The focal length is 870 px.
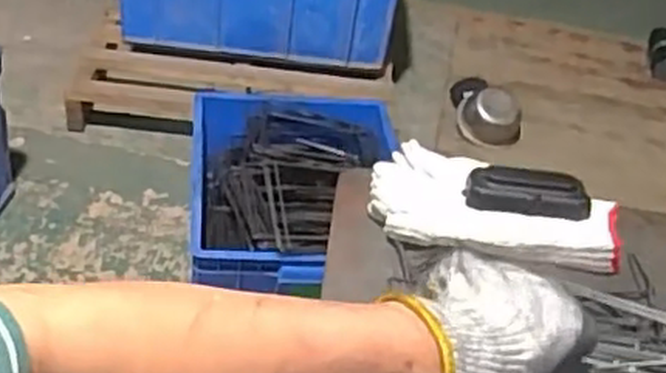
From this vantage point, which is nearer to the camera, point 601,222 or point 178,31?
point 601,222

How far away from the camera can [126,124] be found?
2.08 meters

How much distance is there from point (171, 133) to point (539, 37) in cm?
108.9

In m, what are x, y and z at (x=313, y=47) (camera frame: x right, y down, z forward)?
(-0.050, -0.361, 2.256)

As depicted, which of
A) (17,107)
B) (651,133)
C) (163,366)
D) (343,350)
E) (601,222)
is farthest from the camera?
(651,133)

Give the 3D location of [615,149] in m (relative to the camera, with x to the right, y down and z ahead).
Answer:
(0.720, -0.095, 2.252)

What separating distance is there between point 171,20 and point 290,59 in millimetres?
340

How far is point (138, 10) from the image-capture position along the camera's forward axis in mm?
2261

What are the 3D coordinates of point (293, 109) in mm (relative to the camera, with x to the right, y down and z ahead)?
(-84, -165, 1856)

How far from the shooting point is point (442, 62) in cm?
248.8

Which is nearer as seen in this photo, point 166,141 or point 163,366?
point 163,366

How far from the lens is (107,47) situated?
7.296ft

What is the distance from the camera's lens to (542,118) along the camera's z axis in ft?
7.58

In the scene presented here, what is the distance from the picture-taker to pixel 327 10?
2195mm

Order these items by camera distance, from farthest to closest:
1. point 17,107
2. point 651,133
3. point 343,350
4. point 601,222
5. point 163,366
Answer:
point 651,133
point 17,107
point 601,222
point 343,350
point 163,366

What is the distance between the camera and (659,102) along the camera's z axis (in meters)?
2.25

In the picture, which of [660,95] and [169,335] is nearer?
[169,335]

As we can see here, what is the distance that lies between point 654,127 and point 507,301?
1.93m

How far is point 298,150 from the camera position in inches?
71.56

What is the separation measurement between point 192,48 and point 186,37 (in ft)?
0.24

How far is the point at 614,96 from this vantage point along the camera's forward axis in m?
2.29

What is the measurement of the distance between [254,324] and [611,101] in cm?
206.6

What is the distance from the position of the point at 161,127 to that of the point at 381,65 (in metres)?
0.58
